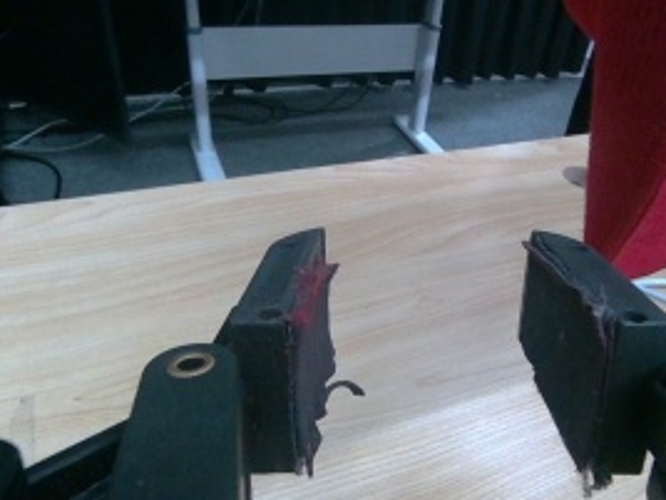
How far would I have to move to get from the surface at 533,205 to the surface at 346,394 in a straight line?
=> roughly 0.26 m
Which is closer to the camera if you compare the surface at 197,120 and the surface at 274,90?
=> the surface at 197,120
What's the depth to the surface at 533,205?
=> roughly 0.45 m
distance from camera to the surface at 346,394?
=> roughly 0.28 m
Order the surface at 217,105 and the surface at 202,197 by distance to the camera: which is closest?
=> the surface at 202,197
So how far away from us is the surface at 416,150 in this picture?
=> roughly 1.86 m
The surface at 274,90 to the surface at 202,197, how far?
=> roughly 1.84 m
